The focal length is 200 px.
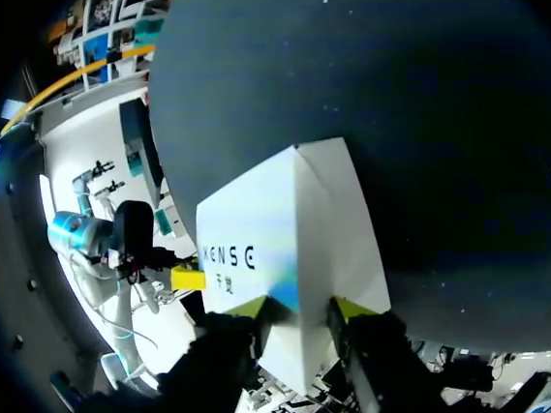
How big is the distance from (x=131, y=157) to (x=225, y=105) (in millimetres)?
2109

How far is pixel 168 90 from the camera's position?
0.36 m

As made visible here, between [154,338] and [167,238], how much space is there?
5.306 ft

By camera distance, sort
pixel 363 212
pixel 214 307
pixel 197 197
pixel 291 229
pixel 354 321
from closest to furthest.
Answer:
pixel 354 321 < pixel 291 229 < pixel 363 212 < pixel 214 307 < pixel 197 197

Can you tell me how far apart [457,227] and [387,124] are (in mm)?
71

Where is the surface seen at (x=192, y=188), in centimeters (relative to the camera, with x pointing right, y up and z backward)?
(-18.6, 4.2, -42.4)

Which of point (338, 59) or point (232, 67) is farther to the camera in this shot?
point (232, 67)

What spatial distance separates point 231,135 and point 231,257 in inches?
5.55

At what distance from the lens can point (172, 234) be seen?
9.011ft

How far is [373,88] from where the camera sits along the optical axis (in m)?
0.09

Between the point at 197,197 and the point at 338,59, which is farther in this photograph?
the point at 197,197

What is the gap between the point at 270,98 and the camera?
153 mm

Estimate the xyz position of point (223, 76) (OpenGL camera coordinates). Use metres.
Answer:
(-0.063, 0.148, -0.192)

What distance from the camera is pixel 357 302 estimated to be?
0.10 m

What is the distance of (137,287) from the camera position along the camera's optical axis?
1.20 m

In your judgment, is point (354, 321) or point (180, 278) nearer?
point (354, 321)

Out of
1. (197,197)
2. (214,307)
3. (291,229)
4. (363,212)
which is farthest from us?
(197,197)

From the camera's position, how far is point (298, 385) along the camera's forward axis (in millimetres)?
84

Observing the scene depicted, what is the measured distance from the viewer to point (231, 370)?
1.88 inches

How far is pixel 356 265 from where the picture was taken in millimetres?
105

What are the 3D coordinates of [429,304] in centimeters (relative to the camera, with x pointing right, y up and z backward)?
(11.2, -7.1, -10.4)

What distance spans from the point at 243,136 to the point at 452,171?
187 mm

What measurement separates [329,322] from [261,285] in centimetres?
4.4
